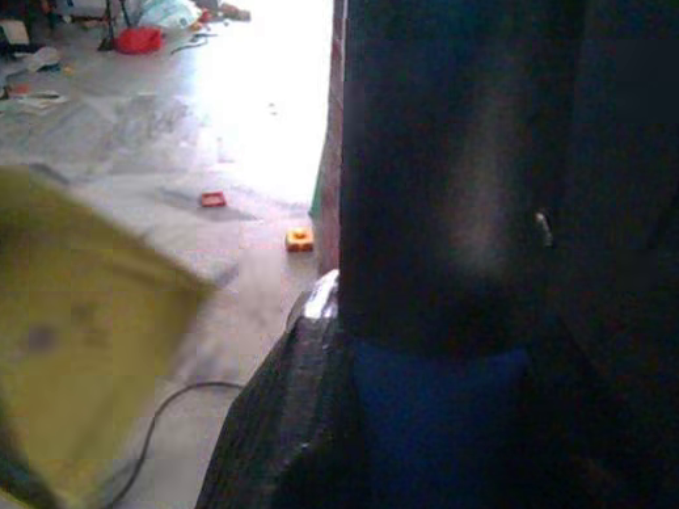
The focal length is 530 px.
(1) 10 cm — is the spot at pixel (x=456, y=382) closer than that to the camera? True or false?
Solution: True
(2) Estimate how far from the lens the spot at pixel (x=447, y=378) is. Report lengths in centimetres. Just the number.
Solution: 6.2
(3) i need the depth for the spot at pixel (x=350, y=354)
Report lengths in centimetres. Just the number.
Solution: 6.6
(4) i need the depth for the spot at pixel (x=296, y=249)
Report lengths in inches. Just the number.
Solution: 53.9
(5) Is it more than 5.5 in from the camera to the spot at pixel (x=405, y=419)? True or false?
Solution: False
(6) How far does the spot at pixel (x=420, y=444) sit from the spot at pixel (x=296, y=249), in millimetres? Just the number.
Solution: 1310
